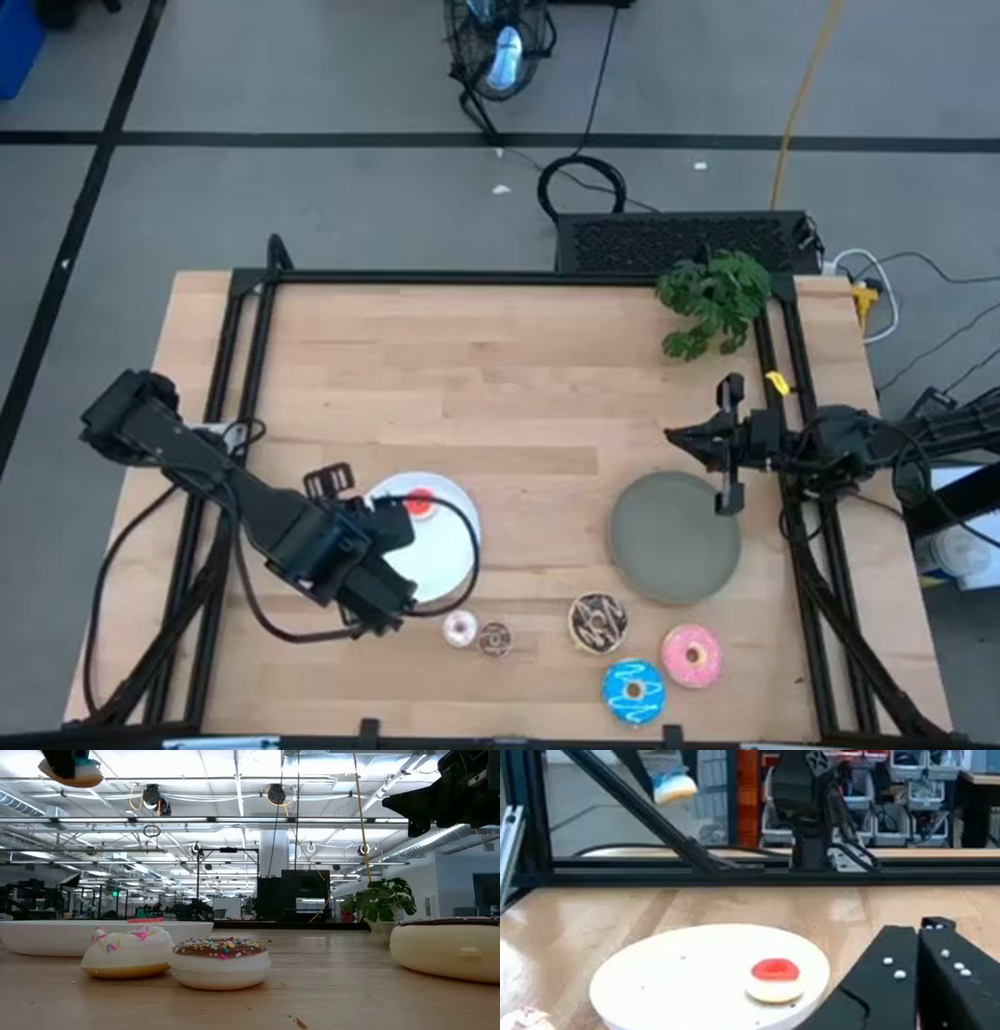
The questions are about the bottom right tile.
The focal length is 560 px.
Operator: Less than 49cm between the lens and point (799,854)? Write 1 for yes and 0 for no.
Robot: 0
Operator: What's the range from the camera to point (995,782)?
Robot: 187.0cm
Operator: What is the distance between the camera and point (734,966)?
Robot: 51.6cm
Operator: Estimate the camera's range to point (855,771).
Robot: 229.9cm
Operator: Give me the direct distance from point (514,987) to point (855,771).
Robot: 196.9cm
Operator: I want the one farther from the camera, point (803,960) or point (672,922).
Robot: point (672,922)
